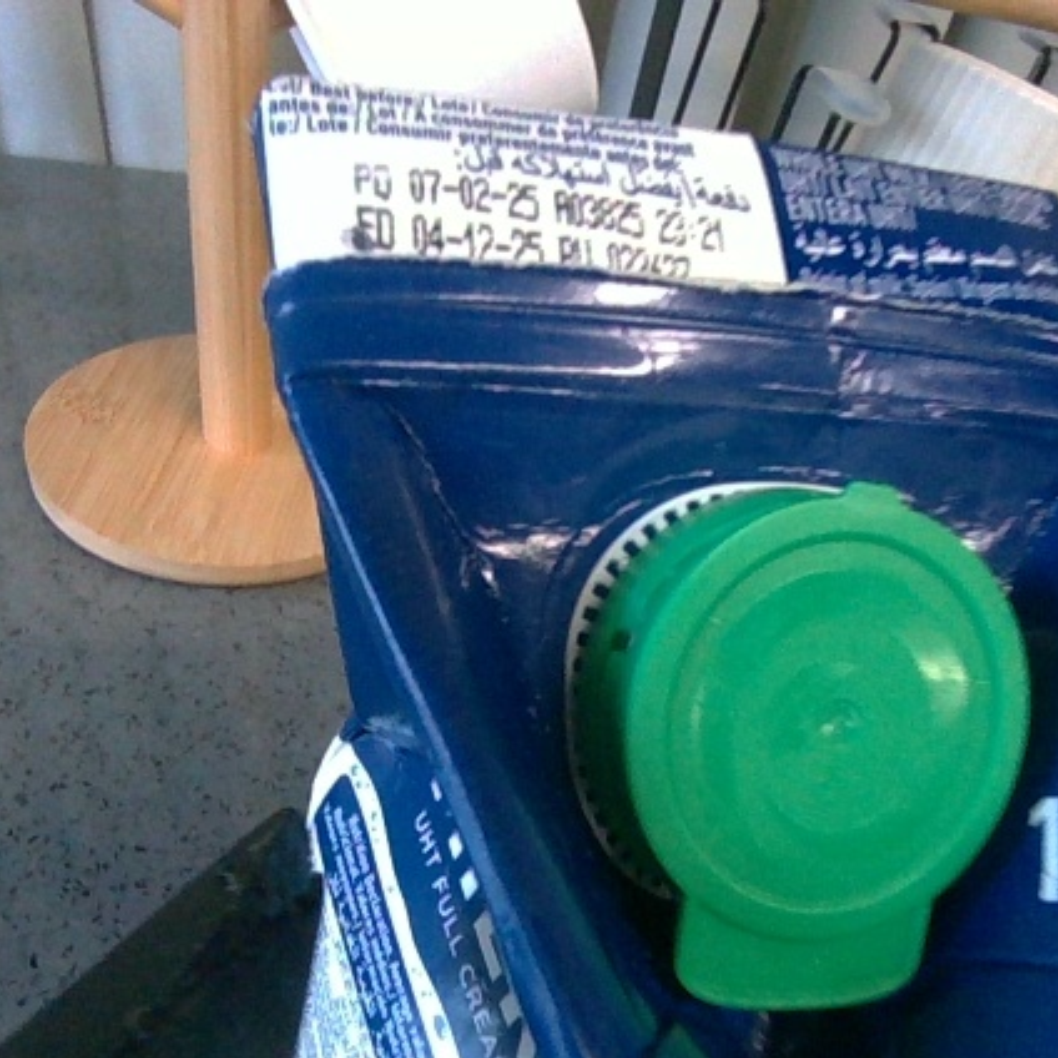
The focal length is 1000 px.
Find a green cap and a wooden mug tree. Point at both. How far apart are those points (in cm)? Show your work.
Green cap: at (804, 679), depth ≈ 6.1 cm
Wooden mug tree: at (160, 450), depth ≈ 31.7 cm
Offset across the image ≈ 16.1 cm
Depth offset = 31.7 - 6.1 = 25.6 cm
Distance = sqrt(offset across the image^2 + depth offset^2) = sqrt(16.1^2 + 25.6^2) = 30.2 cm
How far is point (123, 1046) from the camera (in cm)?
6.6
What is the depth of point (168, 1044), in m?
0.070
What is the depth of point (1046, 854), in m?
0.067
